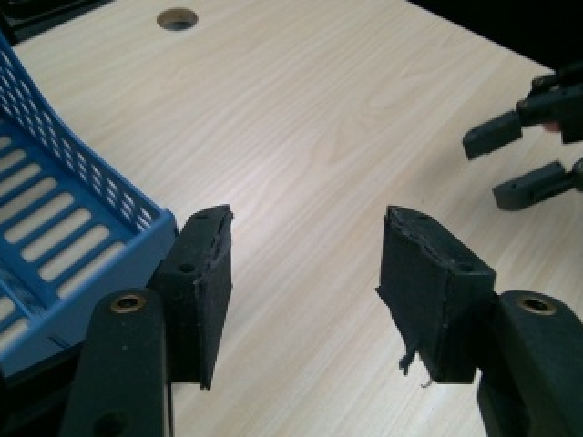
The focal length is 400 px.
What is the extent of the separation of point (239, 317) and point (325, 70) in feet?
0.97

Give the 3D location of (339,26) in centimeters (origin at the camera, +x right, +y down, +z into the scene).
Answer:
(5.9, -23.8, 49.1)

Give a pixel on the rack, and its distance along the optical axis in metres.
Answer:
(26, 182), 0.328 metres

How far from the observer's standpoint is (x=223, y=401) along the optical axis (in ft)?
0.83

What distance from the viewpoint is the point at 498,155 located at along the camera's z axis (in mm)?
393

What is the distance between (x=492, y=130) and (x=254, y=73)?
0.823 feet

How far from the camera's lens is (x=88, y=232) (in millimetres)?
310

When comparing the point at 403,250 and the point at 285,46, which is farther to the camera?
the point at 285,46

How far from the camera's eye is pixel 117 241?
1.010 feet

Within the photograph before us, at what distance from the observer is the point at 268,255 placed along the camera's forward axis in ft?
1.03

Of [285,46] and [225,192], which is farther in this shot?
[285,46]

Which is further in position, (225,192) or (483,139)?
(225,192)

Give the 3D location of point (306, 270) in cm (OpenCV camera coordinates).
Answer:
(1.2, 4.0, 30.9)

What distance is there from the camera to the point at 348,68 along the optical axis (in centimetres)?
44.7

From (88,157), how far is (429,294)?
24.5 cm

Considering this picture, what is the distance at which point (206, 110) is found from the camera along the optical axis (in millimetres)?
394

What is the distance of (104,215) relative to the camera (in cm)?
31.7

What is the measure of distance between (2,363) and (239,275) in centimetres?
16.1
